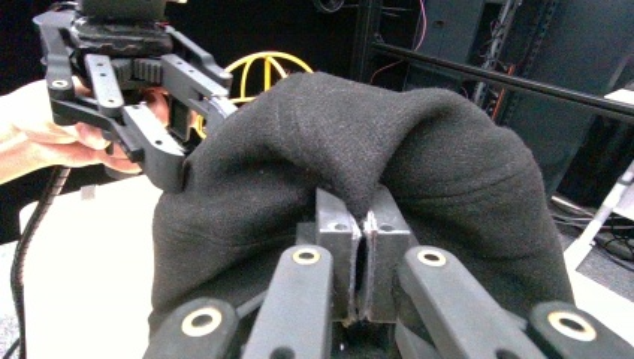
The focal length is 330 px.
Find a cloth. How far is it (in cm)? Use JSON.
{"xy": [340, 135], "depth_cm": 8.7}
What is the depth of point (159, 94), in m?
0.225
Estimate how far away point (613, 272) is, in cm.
147.0
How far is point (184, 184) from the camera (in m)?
0.142
